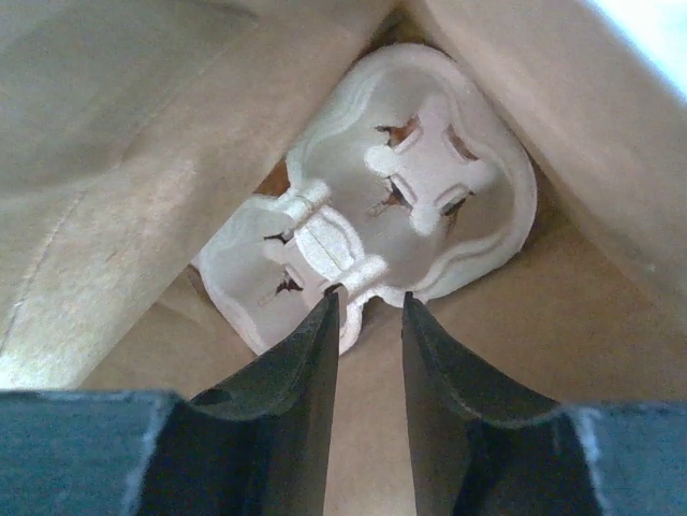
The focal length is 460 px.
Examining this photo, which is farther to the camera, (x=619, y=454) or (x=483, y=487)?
(x=483, y=487)

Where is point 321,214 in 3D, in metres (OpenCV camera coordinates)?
(-0.010, -0.021, 0.221)

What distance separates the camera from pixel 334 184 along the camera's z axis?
218 millimetres

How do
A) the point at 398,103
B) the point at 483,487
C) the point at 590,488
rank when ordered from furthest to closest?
1. the point at 398,103
2. the point at 483,487
3. the point at 590,488

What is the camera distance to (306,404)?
7.3 centimetres

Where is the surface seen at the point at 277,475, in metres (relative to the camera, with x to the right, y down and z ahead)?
(-0.007, 0.025, 0.053)

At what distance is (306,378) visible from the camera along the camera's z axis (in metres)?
0.087

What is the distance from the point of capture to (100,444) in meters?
0.033

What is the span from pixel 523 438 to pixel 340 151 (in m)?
0.186

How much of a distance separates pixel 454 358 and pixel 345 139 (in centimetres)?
14.0

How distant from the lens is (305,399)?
0.075 meters

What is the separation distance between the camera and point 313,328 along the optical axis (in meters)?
0.115

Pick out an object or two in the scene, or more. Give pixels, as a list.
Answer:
- pale moulded pulp cup carrier (420,183)

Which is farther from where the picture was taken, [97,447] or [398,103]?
[398,103]

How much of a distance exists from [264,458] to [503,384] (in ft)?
0.164

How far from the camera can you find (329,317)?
128mm

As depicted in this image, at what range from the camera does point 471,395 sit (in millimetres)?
76

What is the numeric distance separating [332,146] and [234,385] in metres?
0.148
